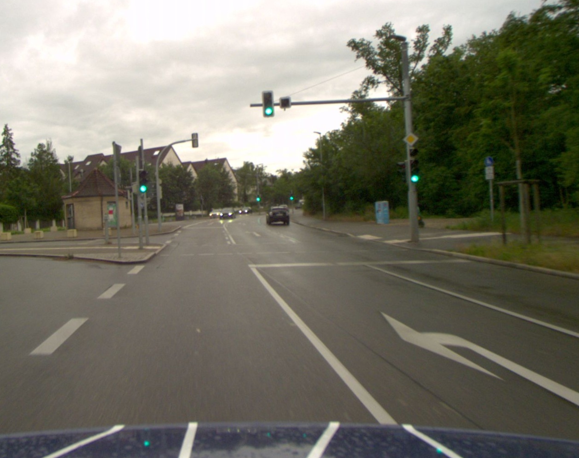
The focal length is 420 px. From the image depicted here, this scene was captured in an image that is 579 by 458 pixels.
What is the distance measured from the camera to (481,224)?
20977 millimetres

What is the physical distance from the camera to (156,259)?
1377cm

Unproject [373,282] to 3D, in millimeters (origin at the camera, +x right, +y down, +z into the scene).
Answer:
(1628, 1131, 9633)

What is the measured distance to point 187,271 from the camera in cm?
1112

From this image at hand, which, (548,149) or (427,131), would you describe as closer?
(548,149)

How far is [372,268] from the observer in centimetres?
1170

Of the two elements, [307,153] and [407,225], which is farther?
[307,153]

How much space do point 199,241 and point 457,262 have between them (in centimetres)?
1250

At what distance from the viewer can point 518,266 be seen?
1143cm

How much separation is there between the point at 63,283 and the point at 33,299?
5.90 feet

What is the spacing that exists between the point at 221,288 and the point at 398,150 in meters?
31.4

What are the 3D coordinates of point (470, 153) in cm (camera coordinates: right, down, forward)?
(1277, -569, 3495)

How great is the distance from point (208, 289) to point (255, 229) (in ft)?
69.2

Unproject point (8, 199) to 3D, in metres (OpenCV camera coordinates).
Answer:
(-29.02, -2.95, 37.73)

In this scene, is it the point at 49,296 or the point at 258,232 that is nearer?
the point at 49,296

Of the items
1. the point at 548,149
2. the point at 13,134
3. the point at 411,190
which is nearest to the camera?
the point at 548,149

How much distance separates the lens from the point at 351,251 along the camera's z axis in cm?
1590

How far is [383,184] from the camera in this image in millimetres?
36218

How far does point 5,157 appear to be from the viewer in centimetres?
4395

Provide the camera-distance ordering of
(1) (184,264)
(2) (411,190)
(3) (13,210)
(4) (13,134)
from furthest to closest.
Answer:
(4) (13,134) > (3) (13,210) > (2) (411,190) > (1) (184,264)

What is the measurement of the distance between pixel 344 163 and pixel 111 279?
2950 centimetres

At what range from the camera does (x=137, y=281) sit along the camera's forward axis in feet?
31.4

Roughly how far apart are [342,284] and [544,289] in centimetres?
462
